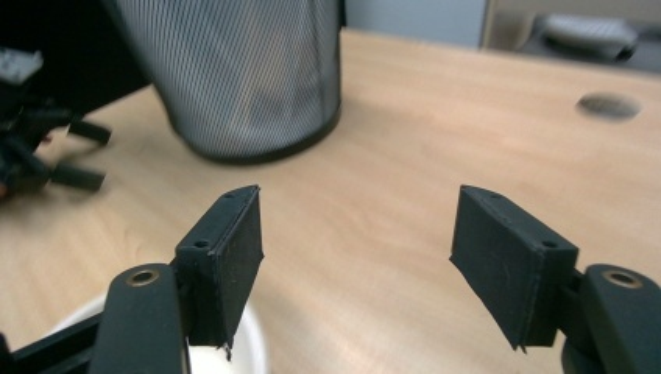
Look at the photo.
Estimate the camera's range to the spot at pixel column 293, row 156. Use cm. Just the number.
34.3
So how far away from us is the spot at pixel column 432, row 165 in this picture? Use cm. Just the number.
30.6
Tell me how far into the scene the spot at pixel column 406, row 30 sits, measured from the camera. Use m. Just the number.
1.638
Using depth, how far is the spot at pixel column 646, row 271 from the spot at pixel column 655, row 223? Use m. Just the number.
0.047
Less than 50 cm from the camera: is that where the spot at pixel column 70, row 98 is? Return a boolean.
false
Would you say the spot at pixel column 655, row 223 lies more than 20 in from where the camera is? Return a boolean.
false
